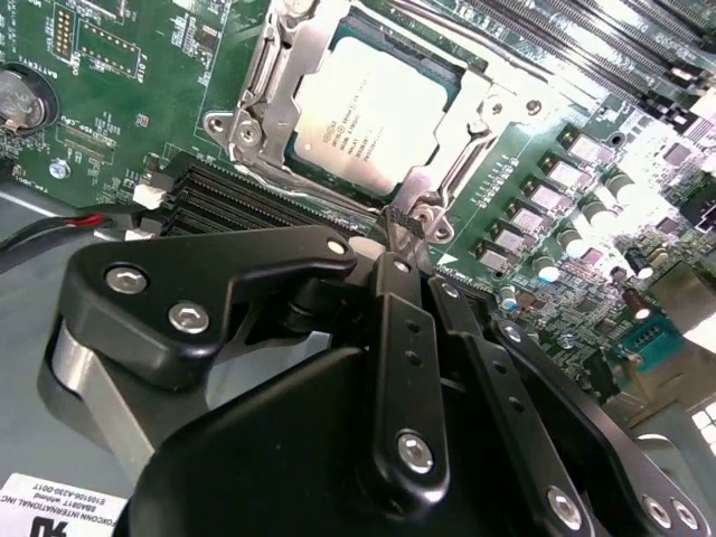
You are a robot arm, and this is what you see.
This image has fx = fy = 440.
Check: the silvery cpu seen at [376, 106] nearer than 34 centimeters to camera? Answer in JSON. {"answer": true}
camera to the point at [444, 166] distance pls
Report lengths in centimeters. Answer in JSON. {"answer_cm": 15.4}
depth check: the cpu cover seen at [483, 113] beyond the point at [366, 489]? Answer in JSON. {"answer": true}
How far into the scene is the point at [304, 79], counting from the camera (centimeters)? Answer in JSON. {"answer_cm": 14.0}
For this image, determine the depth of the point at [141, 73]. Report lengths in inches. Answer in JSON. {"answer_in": 5.9}
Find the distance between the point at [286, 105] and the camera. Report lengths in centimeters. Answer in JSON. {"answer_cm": 14.5}
